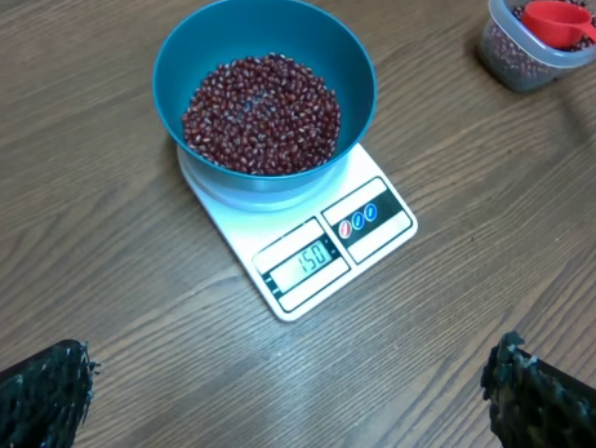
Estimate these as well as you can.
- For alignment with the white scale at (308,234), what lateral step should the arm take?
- 1.3 cm to the right
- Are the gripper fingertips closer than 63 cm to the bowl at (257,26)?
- yes
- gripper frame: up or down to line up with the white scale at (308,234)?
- down
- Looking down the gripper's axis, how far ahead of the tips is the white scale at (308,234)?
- ~24.3 cm
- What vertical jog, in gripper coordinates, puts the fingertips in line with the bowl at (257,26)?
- 6.1 cm up
